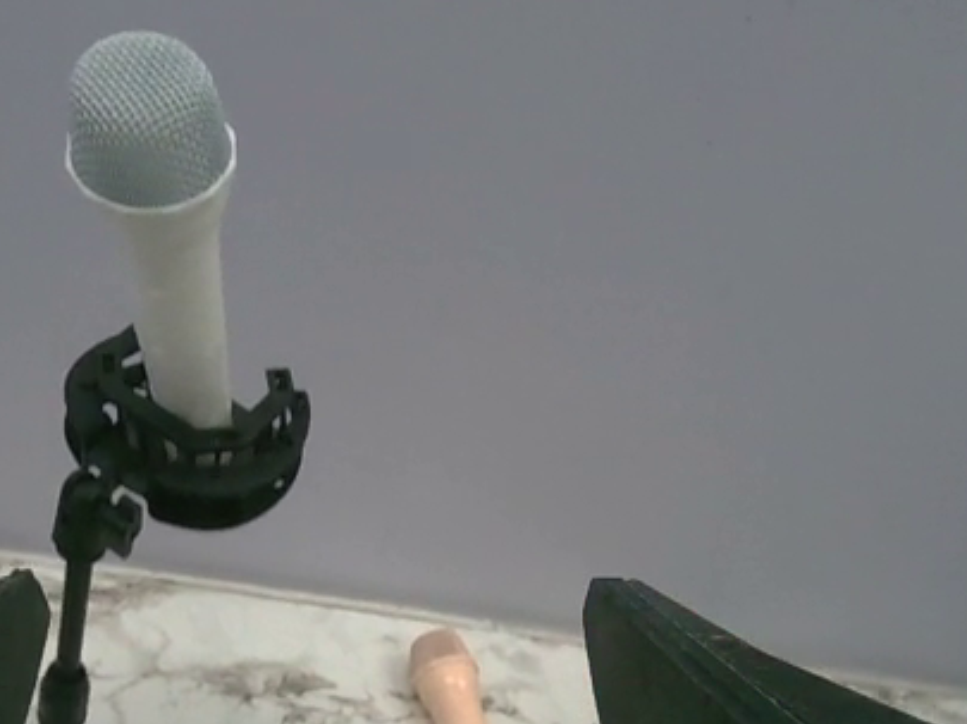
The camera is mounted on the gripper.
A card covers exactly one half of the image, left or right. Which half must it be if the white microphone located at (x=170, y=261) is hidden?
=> left
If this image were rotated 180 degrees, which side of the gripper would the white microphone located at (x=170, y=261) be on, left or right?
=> right
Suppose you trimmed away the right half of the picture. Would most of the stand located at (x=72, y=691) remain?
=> yes
